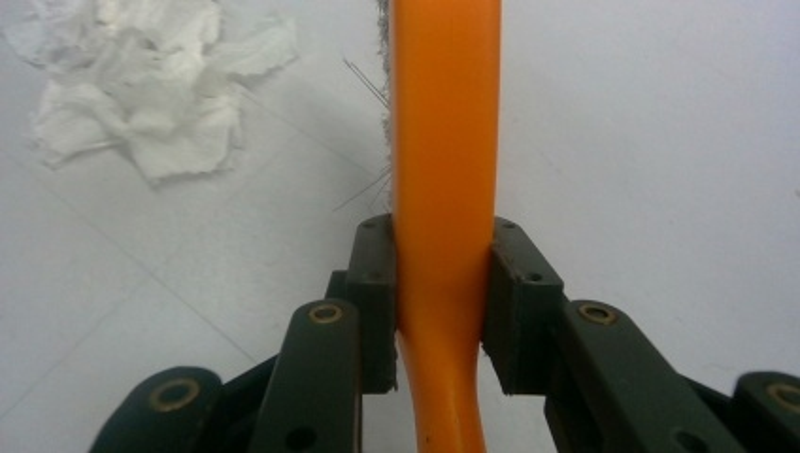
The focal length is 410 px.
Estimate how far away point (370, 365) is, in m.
0.079
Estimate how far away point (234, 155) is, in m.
0.190
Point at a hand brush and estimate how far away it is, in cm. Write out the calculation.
Position in the image: (444, 142)
Opposite edges: (393, 226), (493, 226)
Size in pixels = 493 − 393 = 100 px
Actual size ≈ 2.2 cm
Depth = focal length × actual size ÷ size in pixels = 410 × 2.2 ÷ 100 = 9.0 cm
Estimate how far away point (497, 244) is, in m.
0.091
